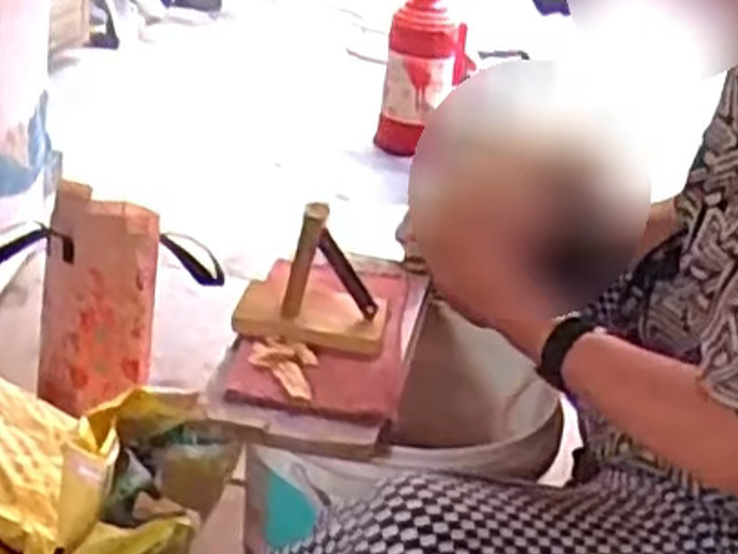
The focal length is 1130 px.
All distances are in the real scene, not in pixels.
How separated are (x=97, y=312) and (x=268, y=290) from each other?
1.105 feet

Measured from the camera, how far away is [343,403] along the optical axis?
3.220 feet

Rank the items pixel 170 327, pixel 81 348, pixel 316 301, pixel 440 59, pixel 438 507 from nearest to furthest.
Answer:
pixel 438 507 < pixel 316 301 < pixel 81 348 < pixel 170 327 < pixel 440 59

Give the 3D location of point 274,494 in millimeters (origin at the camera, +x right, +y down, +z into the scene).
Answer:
(-87, 200, 1033)

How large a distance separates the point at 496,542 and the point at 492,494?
4.0 cm

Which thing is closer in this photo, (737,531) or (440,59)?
(737,531)

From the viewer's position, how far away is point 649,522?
88.8 centimetres

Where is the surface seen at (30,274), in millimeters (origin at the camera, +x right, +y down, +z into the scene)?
(-494, -4, 1642)

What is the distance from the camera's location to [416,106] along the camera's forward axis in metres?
2.28

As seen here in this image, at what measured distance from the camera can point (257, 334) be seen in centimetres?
106.2

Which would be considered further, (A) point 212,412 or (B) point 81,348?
(B) point 81,348

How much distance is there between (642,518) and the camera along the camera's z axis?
2.913 ft

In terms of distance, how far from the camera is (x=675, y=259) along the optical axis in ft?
3.36

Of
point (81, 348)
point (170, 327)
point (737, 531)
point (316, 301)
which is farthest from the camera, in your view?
point (170, 327)

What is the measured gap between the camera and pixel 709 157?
0.98 metres

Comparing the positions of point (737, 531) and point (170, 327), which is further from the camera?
point (170, 327)

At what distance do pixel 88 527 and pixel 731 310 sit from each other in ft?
1.96

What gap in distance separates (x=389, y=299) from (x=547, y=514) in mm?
354

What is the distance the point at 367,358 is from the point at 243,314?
0.423 feet

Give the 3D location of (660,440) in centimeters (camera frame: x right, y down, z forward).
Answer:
(21.4, 12.0, 83.0)

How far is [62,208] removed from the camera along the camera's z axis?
1348 millimetres

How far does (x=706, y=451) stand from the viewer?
2.683ft

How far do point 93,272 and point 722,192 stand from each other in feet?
2.38
